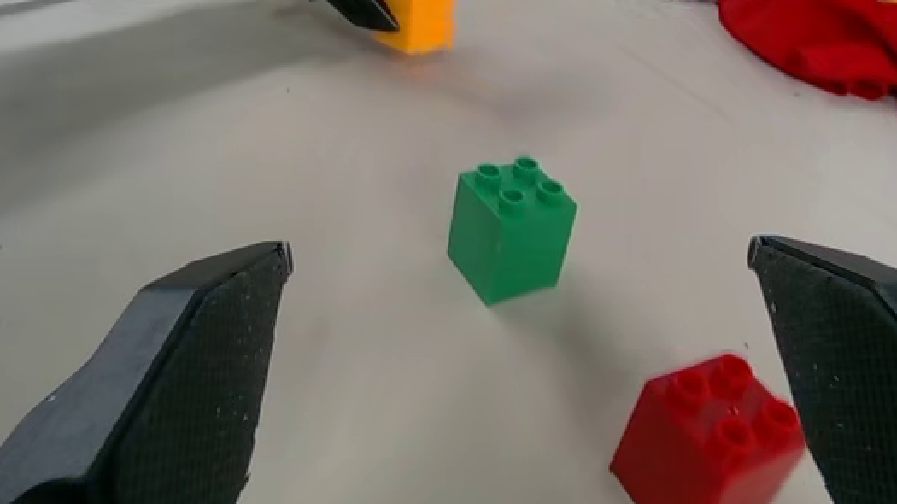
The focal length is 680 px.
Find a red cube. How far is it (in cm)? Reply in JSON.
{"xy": [709, 450], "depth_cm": 15.8}
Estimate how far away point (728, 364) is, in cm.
17.9
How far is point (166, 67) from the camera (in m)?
0.348
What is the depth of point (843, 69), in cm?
46.7
